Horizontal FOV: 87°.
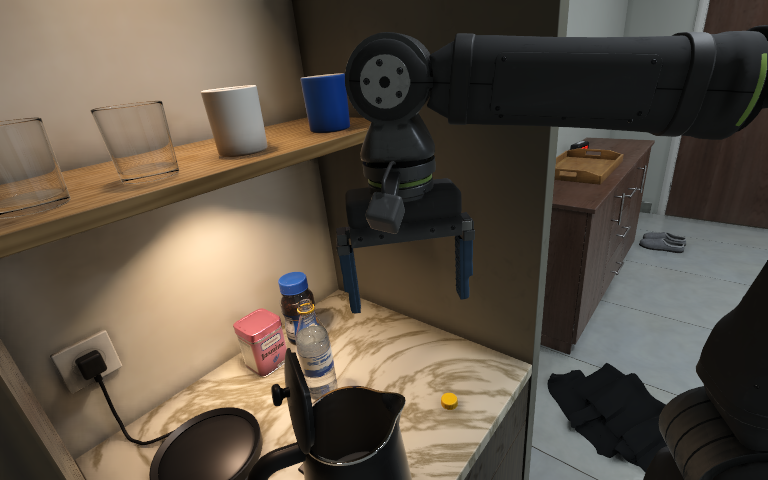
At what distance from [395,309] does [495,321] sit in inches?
11.29

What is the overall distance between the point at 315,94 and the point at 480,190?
1.137ft

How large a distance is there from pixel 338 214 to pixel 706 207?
3.516m

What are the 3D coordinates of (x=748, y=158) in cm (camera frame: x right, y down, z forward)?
(270.0, -60.4, 299.7)

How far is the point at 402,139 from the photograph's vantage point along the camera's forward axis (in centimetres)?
34.9

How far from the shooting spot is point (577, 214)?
1767mm

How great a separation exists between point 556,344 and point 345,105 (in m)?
1.833

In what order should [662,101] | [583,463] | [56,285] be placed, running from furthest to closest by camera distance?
[583,463]
[56,285]
[662,101]

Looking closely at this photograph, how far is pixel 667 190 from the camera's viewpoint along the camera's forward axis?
11.114 ft

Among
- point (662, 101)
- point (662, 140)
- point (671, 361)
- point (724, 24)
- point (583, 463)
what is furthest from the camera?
point (662, 140)

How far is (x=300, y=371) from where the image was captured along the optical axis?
0.457 meters

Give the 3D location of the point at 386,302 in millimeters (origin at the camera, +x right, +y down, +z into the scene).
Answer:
(7, 166, 1072)

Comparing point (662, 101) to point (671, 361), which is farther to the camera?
point (671, 361)

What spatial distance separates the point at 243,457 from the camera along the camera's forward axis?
0.686 metres

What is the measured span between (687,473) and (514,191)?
452 millimetres

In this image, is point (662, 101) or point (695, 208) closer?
point (662, 101)

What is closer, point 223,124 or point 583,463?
point 223,124

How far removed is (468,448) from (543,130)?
53.9 cm

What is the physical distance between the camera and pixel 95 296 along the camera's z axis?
0.707 meters

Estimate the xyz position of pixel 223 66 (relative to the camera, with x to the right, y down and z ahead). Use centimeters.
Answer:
(-31.7, -34.3, 79.9)

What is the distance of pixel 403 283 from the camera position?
100.1 centimetres

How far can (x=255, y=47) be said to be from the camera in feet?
2.765

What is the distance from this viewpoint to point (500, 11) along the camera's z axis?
624 millimetres
